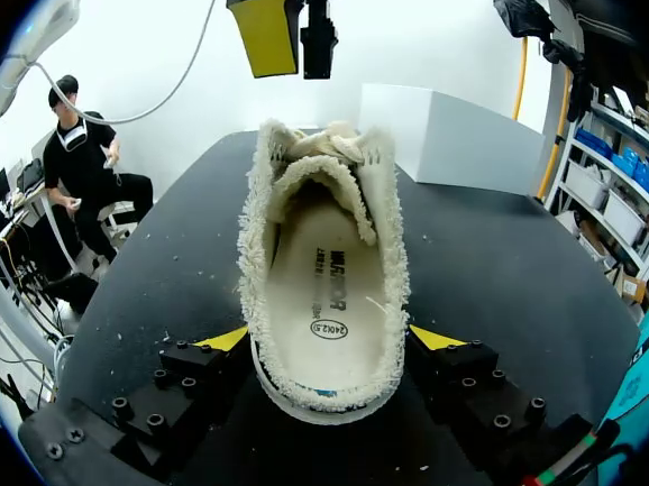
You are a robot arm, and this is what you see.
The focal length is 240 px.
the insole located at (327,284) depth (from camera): 12.4 centimeters
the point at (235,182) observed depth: 30.1 centimeters
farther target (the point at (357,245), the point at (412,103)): The point at (412,103)
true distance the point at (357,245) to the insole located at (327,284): 3.3 centimeters
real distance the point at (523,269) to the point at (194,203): 37.8 centimeters
